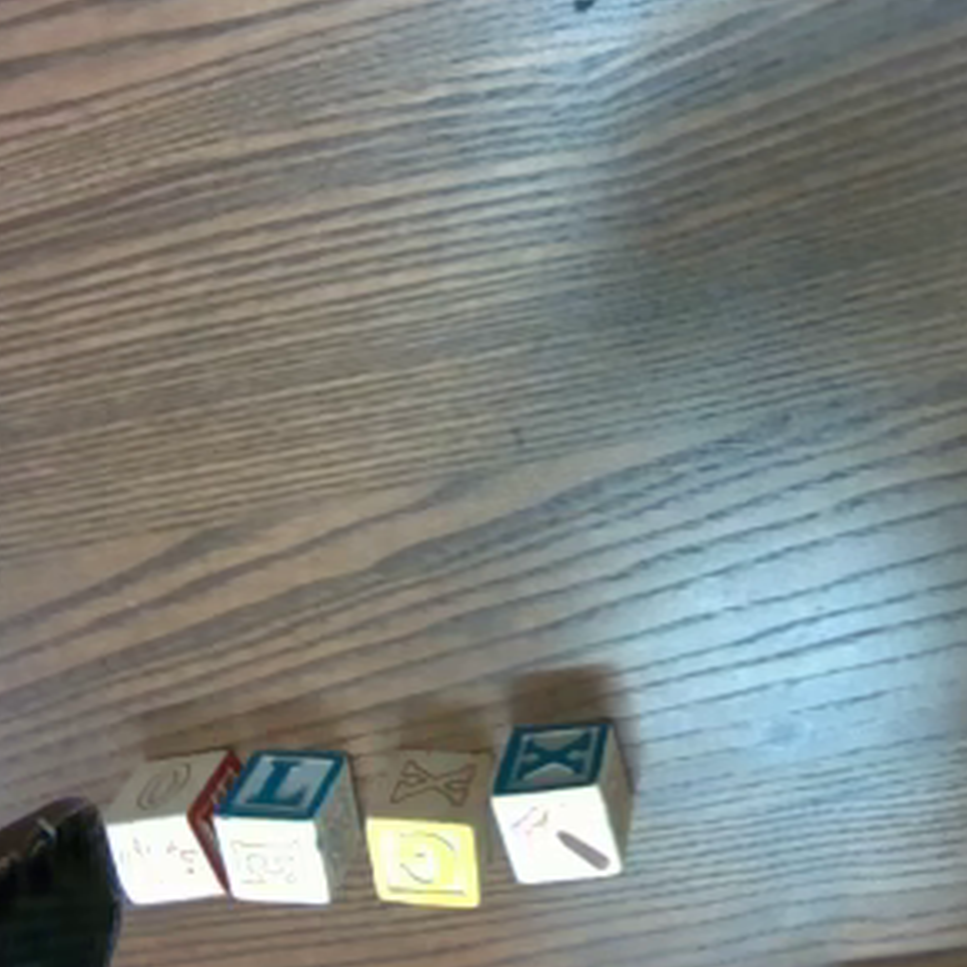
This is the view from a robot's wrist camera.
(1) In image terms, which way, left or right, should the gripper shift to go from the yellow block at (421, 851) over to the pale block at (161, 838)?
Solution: left
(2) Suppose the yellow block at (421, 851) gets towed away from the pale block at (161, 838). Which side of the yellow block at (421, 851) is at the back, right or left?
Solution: left
